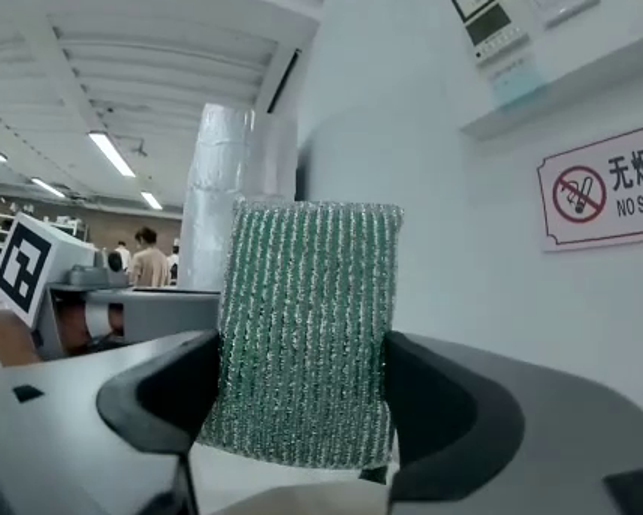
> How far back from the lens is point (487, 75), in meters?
The depth is 0.216 meters.
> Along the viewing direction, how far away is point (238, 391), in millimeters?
105 millimeters.
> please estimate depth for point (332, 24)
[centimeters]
Roughly 69.6 centimeters.
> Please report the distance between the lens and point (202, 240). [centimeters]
Looks like 62.4 centimeters.
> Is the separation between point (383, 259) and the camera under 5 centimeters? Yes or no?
no
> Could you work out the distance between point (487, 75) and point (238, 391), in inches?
~16.8 inches
